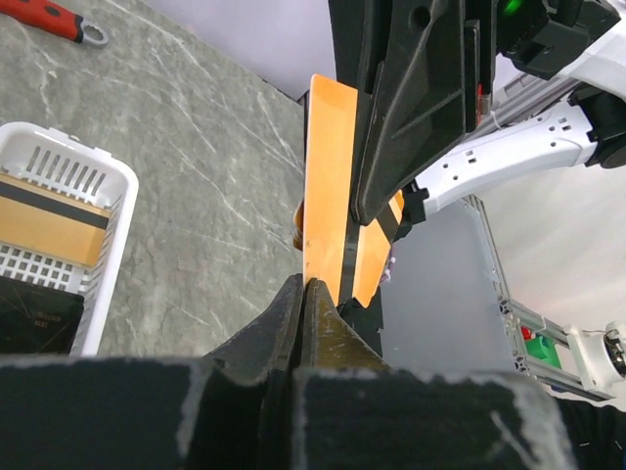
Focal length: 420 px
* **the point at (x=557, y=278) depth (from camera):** 1894 mm
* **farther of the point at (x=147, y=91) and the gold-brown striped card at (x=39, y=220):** the point at (x=147, y=91)
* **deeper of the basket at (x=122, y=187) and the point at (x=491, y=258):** the point at (x=491, y=258)
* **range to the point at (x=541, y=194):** 1293 mm
